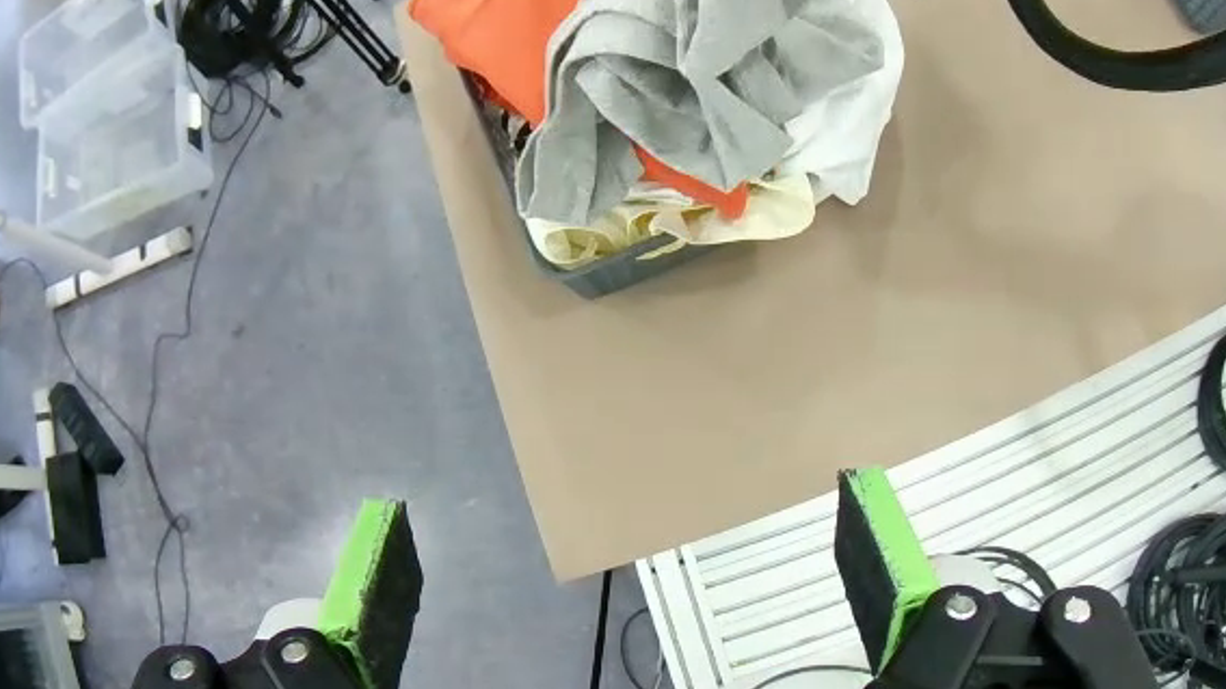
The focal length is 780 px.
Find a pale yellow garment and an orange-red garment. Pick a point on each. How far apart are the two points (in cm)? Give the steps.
Pale yellow garment: at (779, 212), depth ≈ 52.5 cm
Orange-red garment: at (491, 7), depth ≈ 54.5 cm
Gap across the image ≈ 25.1 cm
Depth gap = 54.5 - 52.5 = 2.0 cm
Distance = sqrt(gap across the image^2 + depth gap^2) = sqrt(25.1^2 + 2.0^2) = 25.2 cm
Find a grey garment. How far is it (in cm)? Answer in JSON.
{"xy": [693, 46], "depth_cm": 33.5}
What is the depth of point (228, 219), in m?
1.756
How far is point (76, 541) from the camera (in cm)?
154.8
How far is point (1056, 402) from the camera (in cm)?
71.3
